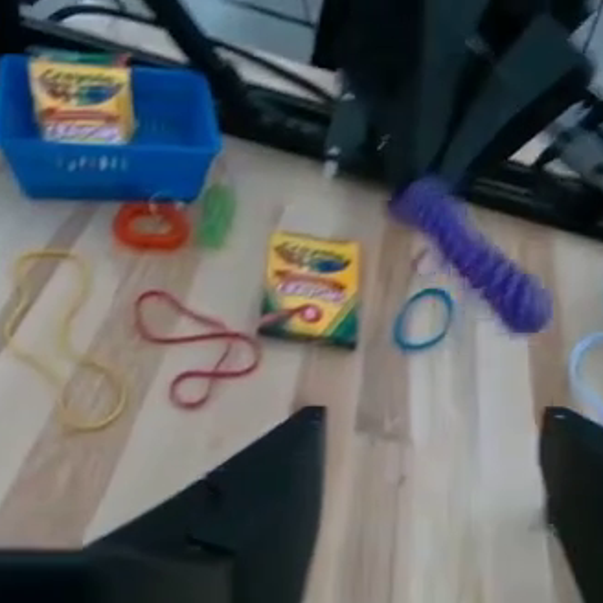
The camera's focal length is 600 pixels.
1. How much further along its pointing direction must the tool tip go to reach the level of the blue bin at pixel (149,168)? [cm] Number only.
36.1
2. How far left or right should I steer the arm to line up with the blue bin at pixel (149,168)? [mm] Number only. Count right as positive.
-181
